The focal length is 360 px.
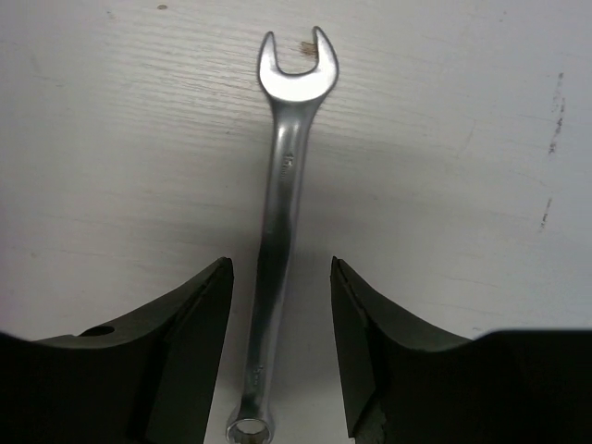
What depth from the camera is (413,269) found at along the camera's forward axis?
16.2cm

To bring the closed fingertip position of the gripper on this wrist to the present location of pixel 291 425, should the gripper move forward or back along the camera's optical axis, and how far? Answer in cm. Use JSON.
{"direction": "forward", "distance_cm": 2.8}

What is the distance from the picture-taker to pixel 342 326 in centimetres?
11.4

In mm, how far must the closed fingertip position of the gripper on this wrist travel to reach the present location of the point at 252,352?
45

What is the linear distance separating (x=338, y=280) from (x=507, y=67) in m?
0.110

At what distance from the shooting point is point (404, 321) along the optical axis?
3.36 inches

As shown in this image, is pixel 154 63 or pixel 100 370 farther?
pixel 154 63

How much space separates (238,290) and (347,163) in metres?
0.072

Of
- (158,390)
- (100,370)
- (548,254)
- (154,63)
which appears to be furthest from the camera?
(548,254)

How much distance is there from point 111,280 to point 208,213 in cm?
5.2

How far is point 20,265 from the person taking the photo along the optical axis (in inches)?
5.88

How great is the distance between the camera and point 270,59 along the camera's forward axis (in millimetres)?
136

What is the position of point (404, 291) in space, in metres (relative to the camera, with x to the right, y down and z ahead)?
(0.049, 0.029, 0.164)

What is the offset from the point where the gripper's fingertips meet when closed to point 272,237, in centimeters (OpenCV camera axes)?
(-0.4, -1.2, 0.3)

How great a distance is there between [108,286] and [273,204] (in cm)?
7.9

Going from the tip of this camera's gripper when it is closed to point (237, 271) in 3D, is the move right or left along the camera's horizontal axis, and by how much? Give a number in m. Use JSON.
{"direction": "left", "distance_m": 0.019}

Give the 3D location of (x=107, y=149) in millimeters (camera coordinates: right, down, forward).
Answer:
(-74, -31, 141)

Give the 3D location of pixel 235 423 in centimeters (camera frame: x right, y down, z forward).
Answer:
(-2.9, 9.5, 17.4)

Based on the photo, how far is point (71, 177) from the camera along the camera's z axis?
0.142 metres

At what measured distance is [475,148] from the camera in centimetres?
15.1

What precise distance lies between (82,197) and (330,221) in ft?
0.332

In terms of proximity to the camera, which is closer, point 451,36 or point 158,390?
point 158,390

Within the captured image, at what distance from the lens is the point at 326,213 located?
15.3 cm

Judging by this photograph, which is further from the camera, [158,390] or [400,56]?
[400,56]

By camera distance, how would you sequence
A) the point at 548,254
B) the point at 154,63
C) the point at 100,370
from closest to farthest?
1. the point at 100,370
2. the point at 154,63
3. the point at 548,254

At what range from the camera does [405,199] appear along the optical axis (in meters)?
0.154

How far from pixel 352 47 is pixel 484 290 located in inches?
4.79
